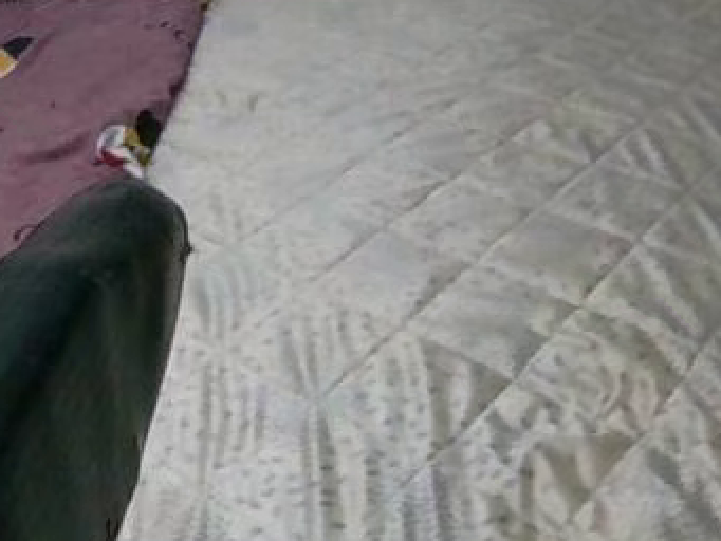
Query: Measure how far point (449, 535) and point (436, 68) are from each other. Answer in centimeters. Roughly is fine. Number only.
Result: 63
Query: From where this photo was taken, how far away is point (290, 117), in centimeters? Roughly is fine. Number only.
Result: 96
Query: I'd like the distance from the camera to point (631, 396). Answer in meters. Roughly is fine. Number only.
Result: 0.60
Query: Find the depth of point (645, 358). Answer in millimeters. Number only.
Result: 623
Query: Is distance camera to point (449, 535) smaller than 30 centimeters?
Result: No
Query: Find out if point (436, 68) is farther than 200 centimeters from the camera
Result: No
